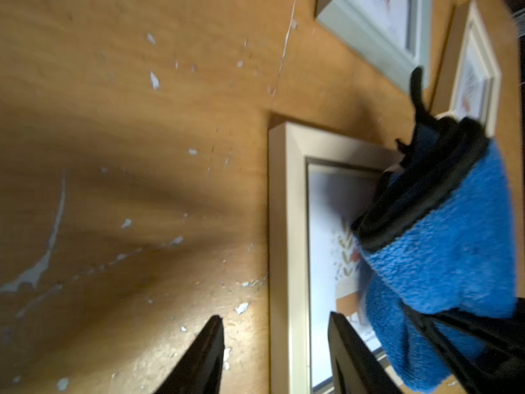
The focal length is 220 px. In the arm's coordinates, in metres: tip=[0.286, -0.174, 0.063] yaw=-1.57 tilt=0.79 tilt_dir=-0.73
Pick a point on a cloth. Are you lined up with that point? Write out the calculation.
Cloth: at (444, 245)
Spot straight below the gripper: (223, 290)
Error right in the picture ≈ 0.077 m
Error up in the picture ≈ 0.028 m
Picture right, in the arm's axes = (cos(yaw), sin(yaw)) = (cos(-1.57), sin(-1.57)) = (0.001, -1.000)
Picture up, in the arm's axes = (-sin(yaw), cos(yaw)) = (1.000, 0.001)
Move = error right · picture right + error up · picture up = 0.077 · (0.001, -1.000) + 0.028 · (1.000, 0.001) = (0.028, -0.077) m
Target = tip + move = (0.286, -0.174) + (0.028, -0.077) = (0.314, -0.251) m
Distance to move = √(0.028² + (-0.077)²) = 0.082 m
Lined up (within 0.02 m)? 0.082 ≥ 0.02, so no
